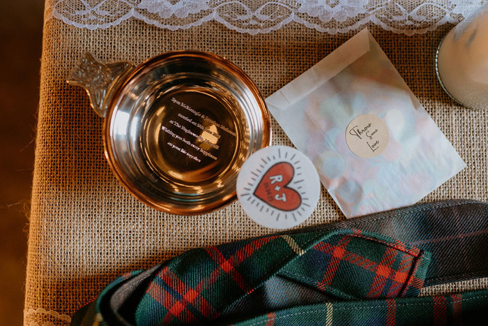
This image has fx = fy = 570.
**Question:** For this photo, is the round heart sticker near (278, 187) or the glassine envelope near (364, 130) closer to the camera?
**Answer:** The round heart sticker

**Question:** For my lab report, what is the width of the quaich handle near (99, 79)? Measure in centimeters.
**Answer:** Approximately 3.1 cm

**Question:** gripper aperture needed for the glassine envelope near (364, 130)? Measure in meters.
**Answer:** Approximately 0.077 m

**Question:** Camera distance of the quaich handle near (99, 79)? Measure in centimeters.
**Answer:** Approximately 33.1 cm

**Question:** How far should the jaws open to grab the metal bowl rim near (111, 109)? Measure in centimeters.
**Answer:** Approximately 9.1 cm

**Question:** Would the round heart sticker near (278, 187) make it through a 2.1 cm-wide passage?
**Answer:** No

